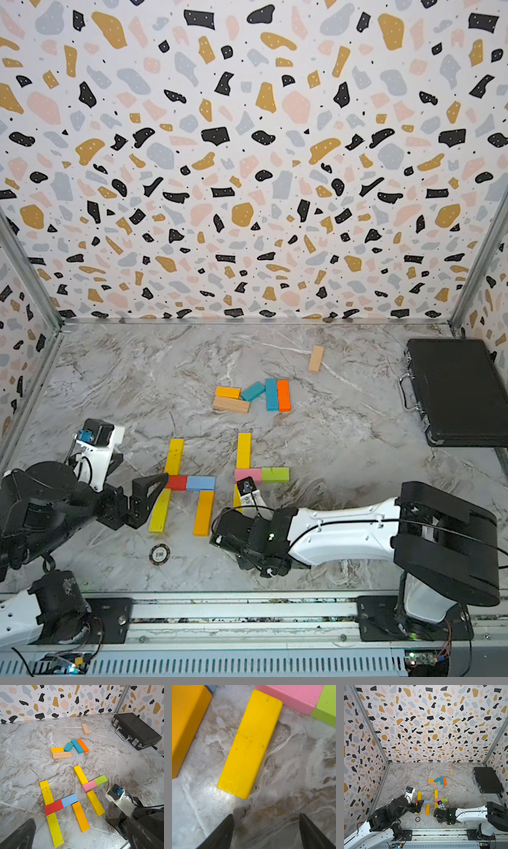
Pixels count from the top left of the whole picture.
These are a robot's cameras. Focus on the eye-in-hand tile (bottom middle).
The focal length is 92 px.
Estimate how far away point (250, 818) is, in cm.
9.8
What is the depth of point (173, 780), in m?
0.097
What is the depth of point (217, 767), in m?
0.097
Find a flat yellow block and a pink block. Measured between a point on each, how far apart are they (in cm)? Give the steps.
Flat yellow block: at (250, 744), depth ~ 8.3 cm
Pink block: at (291, 696), depth ~ 8.4 cm
Difference across the image ~ 5.6 cm
Depth difference = 8.4 - 8.3 = 0.1 cm
Distance = sqrt(difference across the image**2 + depth difference**2) = sqrt(5.6**2 + 0.1**2) = 5.6 cm
